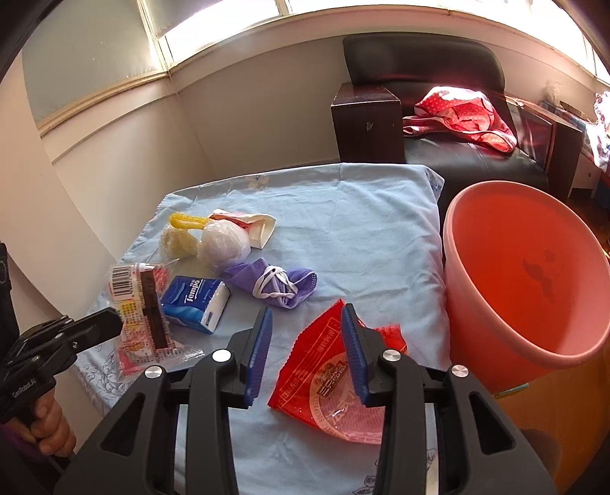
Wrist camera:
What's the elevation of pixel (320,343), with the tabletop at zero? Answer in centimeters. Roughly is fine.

Relative to the tabletop, the height of pixel (320,343) is 3 centimeters.

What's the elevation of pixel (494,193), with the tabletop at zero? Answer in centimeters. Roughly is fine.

Measured up from the tabletop, pixel (494,193) is at 3 centimeters.

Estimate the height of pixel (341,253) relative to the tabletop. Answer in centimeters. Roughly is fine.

Relative to the tabletop, the height of pixel (341,253) is 0 centimeters.

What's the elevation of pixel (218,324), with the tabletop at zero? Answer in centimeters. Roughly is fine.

Pixel (218,324) is 0 centimeters above the tabletop.

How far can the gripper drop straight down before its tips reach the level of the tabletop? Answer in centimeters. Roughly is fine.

To bring its tips level with the tabletop, the hand must descend 7 centimeters.

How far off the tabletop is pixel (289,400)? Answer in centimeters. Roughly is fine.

Pixel (289,400) is 2 centimeters above the tabletop.

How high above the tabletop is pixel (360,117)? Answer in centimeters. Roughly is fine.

Measured up from the tabletop, pixel (360,117) is at 2 centimeters.

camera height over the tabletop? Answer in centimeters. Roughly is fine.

The camera is 18 centimeters above the tabletop.

